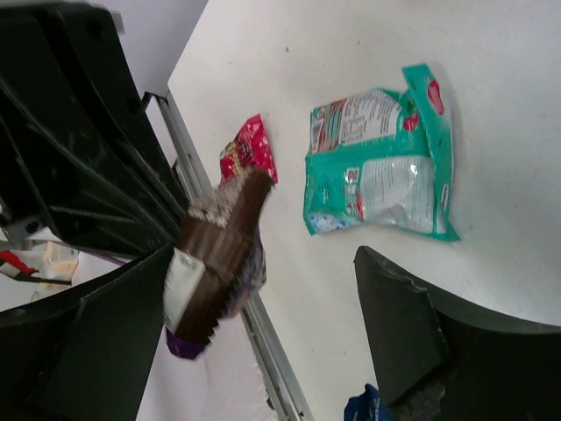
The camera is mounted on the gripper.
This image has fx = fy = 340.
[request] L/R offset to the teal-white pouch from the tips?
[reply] Right: 8.5 cm
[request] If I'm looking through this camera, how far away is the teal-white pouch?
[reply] 27.1 cm
